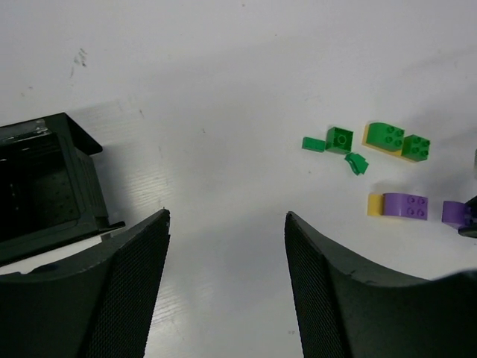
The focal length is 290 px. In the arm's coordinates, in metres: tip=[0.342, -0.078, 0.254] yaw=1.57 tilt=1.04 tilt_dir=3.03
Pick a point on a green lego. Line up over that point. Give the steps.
Green lego: at (338, 137)
Spot straight below the gripper: (199, 221)
Gap right in the image ≈ 0.195 m
Gap up in the image ≈ 0.122 m
Image right, in the arm's axes = (cos(yaw), sin(yaw)) = (cos(1.57), sin(1.57)) = (0.001, 1.000)
Image up, in the arm's axes = (-sin(yaw), cos(yaw)) = (-1.000, 0.001)
Move = gap right × image right + gap up × image up = 0.195 × (0.001, 1.000) + 0.122 × (-1.000, 0.001) = (-0.122, 0.195) m
Goal = tip + move = (0.342, -0.078) + (-0.122, 0.195) = (0.220, 0.117) m
Length of the move = √((-0.122)² + 0.195²) = 0.230 m
Already lined up (within 0.02 m)? 0.230 ≥ 0.02, so no
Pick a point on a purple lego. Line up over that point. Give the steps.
Purple lego: at (399, 204)
Spot straight below the gripper: (199, 221)
Gap right in the image ≈ 0.264 m
Gap up in the image ≈ 0.025 m
Image right, in the arm's axes = (cos(yaw), sin(yaw)) = (cos(1.57), sin(1.57)) = (0.001, 1.000)
Image up, in the arm's axes = (-sin(yaw), cos(yaw)) = (-1.000, 0.001)
Move = gap right × image right + gap up × image up = 0.264 × (0.001, 1.000) + 0.025 × (-1.000, 0.001) = (-0.025, 0.264) m
Goal = tip + move = (0.342, -0.078) + (-0.025, 0.264) = (0.317, 0.186) m
Length of the move = √((-0.025)² + 0.264²) = 0.265 m
Already lined up (within 0.02 m)? 0.265 ≥ 0.02, so no
